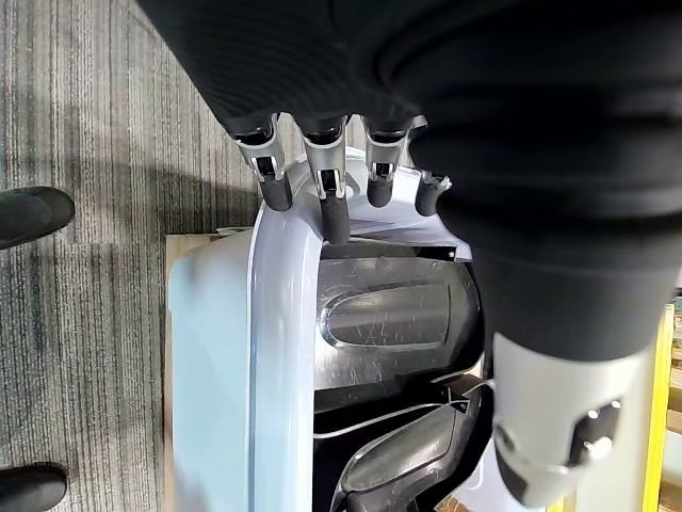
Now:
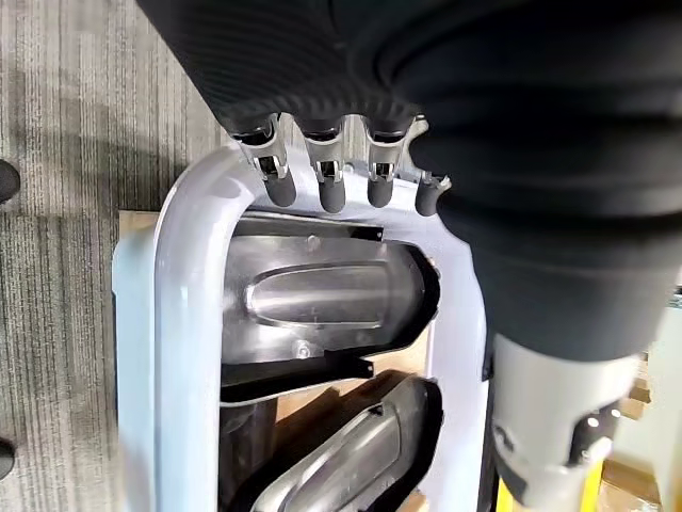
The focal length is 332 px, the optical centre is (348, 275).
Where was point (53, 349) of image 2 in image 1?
[104, 373]
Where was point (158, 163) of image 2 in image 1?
[201, 188]
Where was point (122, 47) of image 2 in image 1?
[166, 80]
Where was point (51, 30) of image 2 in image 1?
[102, 65]
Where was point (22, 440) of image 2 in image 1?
[74, 466]
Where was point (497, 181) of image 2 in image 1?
on the gripper
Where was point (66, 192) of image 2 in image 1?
[117, 219]
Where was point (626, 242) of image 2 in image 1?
on the gripper
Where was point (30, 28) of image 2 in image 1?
[82, 63]
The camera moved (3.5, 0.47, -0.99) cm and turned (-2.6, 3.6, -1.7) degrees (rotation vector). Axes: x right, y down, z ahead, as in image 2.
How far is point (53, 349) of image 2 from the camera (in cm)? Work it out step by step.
Match in image 1: (104, 373)
Lens distortion: small
Without the rotation = (104, 373) rotated by (2.6, -3.6, 1.7) degrees = (71, 353)
Parallax in x = 71 - 53 = 18 px
Pixels from centre = 71 - 348 = -277 px
Depth = (focal length * move right - pixels from centre * move ahead) / parallax = (332 * 3.5 - (-277) * (-0.99)) / 18 = (1162 - 274.23) / 18 = 887.77 / 18 = 49.3 cm
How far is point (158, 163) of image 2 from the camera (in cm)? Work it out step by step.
Match in image 1: (201, 188)
Lens distortion: small
Without the rotation = (201, 188) rotated by (2.6, -3.6, 1.7) degrees = (176, 164)
Parallax in x = 176 - 158 = 18 px
Pixels from centre = 176 - 348 = -172 px
Depth = (focal length * move right - pixels from centre * move ahead) / parallax = (332 * 3.5 - (-172) * (-0.99)) / 18 = (1162 - 170.28) / 18 = 991.72 / 18 = 55.1 cm
